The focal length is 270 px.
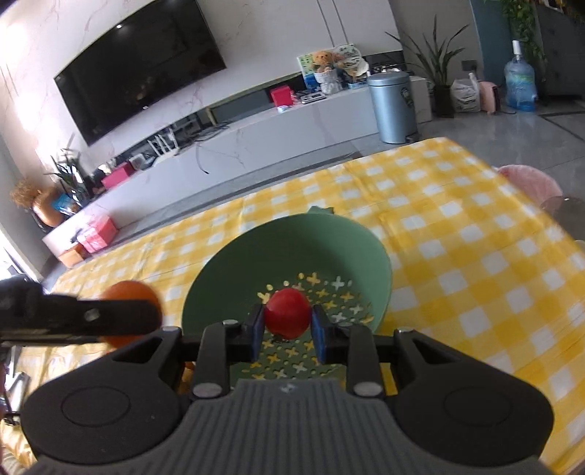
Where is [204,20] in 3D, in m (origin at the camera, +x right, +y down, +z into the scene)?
(-0.512, -1.364, 1.174)

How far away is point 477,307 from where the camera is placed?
219mm

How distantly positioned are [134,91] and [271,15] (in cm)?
102.4

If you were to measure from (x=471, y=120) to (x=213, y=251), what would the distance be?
6.029ft

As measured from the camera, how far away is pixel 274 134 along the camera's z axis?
154.4 centimetres

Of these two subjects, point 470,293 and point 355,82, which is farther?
point 355,82

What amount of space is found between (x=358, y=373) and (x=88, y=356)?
1.572ft

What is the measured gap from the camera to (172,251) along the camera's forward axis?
19.22 inches

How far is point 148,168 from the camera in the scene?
160.0 centimetres

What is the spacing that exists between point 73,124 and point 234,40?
1394 millimetres

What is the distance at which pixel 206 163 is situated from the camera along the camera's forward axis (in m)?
1.61

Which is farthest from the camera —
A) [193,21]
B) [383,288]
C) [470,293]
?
[193,21]

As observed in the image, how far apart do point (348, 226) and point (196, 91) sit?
1.76 metres

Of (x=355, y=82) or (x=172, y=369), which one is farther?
(x=355, y=82)

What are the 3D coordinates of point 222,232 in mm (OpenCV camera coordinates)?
(-118, -23, 476)

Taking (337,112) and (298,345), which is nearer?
(298,345)

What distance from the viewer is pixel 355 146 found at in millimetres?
1508

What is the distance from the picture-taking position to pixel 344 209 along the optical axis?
40.7 cm

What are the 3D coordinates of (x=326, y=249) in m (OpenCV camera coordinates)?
(0.041, 0.003, 0.297)

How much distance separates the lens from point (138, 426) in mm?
40

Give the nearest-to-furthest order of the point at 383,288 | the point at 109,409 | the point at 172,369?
the point at 109,409
the point at 172,369
the point at 383,288

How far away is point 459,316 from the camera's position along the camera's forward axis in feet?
0.73

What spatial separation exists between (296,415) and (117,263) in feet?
2.08
